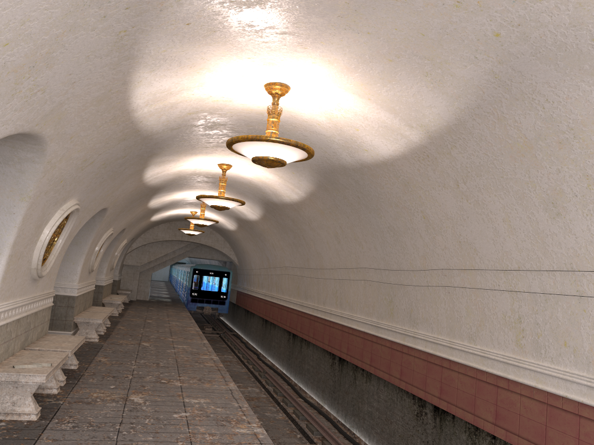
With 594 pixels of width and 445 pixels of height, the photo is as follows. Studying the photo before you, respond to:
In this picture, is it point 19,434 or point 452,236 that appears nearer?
point 19,434

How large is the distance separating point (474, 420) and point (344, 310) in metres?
4.84

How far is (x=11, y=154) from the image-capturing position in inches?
196

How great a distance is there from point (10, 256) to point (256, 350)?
14470mm

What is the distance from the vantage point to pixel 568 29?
3452 millimetres

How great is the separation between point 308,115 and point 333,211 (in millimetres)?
3459

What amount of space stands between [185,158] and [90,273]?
530 centimetres

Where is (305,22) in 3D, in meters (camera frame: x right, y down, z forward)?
(0.08, -1.70, 4.37)

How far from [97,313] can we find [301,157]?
8.86 m

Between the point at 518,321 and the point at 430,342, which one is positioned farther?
the point at 430,342

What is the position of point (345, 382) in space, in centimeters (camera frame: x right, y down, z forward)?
(101, 332, 1068)

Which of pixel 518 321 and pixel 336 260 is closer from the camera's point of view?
pixel 518 321

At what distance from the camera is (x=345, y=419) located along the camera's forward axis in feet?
34.2

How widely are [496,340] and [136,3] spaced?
16.8 feet

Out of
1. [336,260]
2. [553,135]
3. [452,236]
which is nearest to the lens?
[553,135]

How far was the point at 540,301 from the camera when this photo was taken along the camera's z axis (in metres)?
5.32

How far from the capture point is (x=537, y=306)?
5.37 metres

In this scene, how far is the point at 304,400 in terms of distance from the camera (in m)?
12.2

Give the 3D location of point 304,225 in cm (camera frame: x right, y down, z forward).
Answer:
(18, 8, 1210)

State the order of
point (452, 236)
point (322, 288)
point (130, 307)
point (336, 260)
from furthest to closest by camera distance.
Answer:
point (130, 307), point (322, 288), point (336, 260), point (452, 236)

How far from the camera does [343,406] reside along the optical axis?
10635mm

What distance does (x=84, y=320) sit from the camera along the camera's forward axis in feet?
37.5

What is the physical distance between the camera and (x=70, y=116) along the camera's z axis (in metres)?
4.66
